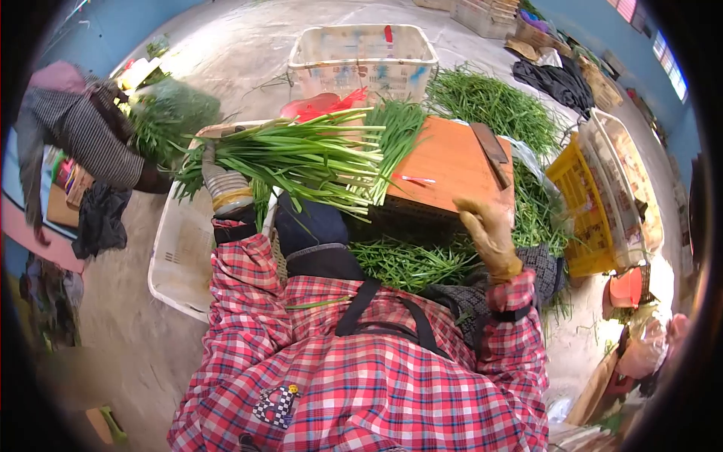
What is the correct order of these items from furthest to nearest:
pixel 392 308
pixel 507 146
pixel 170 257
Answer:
pixel 507 146
pixel 170 257
pixel 392 308

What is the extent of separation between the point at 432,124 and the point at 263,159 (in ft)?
2.026

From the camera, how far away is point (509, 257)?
27.7cm

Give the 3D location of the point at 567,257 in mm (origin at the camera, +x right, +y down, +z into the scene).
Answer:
(1051, 219, 766)

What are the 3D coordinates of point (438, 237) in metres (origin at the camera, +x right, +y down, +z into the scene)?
(0.288, 0.084, 0.768)

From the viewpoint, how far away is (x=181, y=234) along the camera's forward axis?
2.259 feet

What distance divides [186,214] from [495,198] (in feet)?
3.497

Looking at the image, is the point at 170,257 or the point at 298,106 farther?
the point at 298,106

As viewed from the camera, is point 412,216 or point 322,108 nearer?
point 412,216

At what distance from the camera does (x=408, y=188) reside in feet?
2.123

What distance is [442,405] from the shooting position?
0.160 meters

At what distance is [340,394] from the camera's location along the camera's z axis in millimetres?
155

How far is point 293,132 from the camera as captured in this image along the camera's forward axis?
29.4cm

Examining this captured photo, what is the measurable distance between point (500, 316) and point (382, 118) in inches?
25.70

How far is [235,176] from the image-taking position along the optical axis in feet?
0.997

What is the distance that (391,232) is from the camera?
0.827 m

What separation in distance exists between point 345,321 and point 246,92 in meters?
1.527

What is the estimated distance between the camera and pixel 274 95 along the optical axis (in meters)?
1.231

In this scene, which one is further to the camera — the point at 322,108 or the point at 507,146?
the point at 322,108

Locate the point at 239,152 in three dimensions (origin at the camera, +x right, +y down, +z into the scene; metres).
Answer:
(-0.175, -0.090, 0.308)

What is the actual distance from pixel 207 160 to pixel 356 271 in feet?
1.169

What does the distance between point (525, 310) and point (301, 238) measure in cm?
45.4

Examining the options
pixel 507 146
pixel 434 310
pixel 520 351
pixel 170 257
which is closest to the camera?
pixel 520 351
